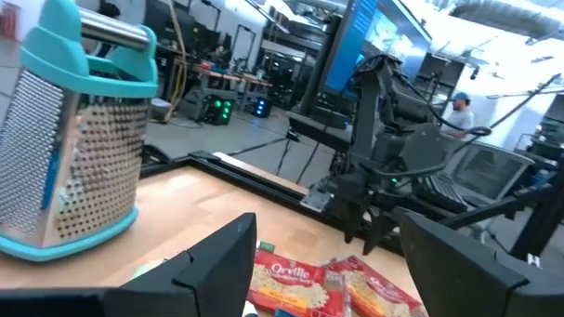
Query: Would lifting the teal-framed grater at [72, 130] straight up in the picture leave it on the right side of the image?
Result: no
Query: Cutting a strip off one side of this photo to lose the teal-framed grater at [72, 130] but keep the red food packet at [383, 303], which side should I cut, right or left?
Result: left
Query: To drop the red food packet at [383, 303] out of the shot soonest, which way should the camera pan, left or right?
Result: left
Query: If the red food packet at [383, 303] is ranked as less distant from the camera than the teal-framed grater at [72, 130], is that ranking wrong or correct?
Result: wrong
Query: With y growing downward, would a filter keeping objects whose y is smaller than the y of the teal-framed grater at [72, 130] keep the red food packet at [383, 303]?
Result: no
